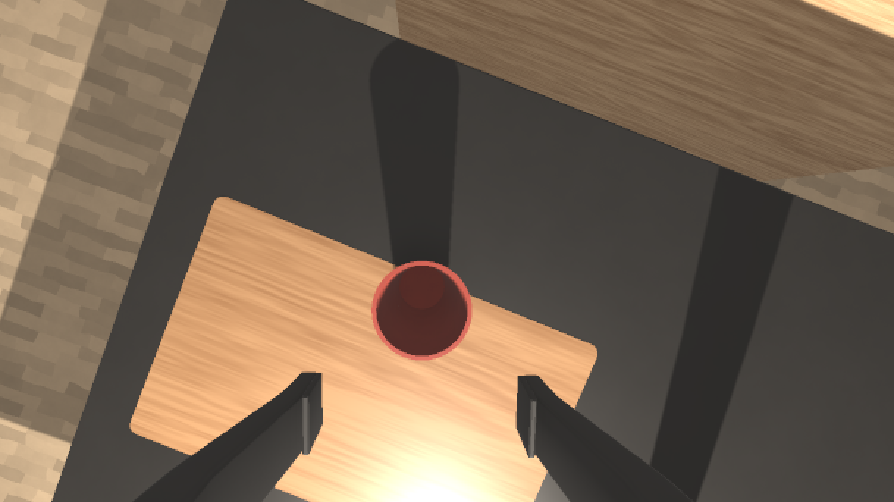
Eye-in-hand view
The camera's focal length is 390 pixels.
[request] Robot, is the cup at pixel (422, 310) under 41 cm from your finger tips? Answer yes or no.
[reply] Yes.
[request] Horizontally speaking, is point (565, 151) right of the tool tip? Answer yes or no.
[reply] Yes.
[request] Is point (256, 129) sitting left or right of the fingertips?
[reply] left
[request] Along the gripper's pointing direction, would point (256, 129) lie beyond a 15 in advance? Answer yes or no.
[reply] No.
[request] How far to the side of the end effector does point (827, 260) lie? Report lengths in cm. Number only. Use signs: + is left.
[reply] -37.2
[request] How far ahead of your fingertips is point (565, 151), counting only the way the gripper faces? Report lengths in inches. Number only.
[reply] 8.3
